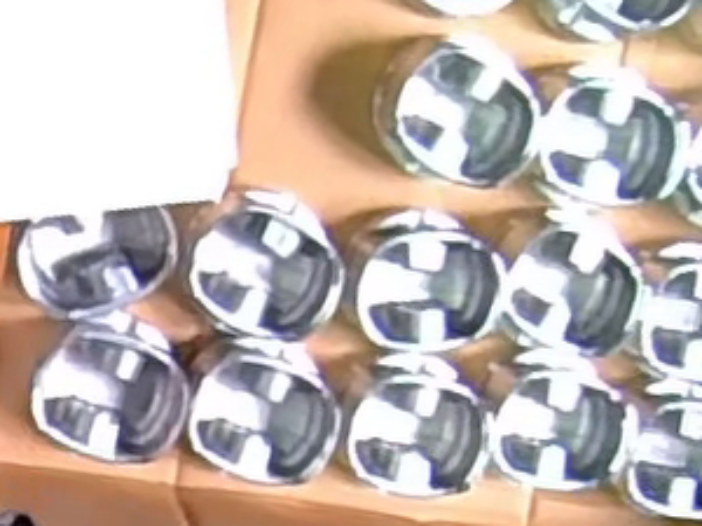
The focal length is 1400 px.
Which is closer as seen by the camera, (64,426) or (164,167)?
(164,167)

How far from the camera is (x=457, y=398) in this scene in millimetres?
750

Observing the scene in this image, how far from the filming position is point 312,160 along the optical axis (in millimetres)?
730

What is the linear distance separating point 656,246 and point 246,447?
0.813 feet

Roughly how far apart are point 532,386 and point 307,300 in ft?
0.418

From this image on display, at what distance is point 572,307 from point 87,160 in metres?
0.276

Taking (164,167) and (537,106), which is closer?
(164,167)

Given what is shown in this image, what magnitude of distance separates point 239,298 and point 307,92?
11.2 cm

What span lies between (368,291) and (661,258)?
154mm

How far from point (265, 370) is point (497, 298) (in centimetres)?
12.2

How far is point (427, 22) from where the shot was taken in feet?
2.357

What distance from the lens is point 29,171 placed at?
628 millimetres

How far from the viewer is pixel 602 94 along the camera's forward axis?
28.31 inches

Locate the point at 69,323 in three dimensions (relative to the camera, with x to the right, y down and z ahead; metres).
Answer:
(-0.139, 0.030, 0.684)

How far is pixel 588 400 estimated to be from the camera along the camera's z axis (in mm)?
769

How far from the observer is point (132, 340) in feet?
2.284

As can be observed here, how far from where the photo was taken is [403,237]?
0.718 m

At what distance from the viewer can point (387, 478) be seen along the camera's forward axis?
2.406 feet

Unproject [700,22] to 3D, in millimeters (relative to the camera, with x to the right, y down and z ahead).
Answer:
(180, -125, 742)

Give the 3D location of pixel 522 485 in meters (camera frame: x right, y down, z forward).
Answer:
(0.090, 0.118, 0.764)
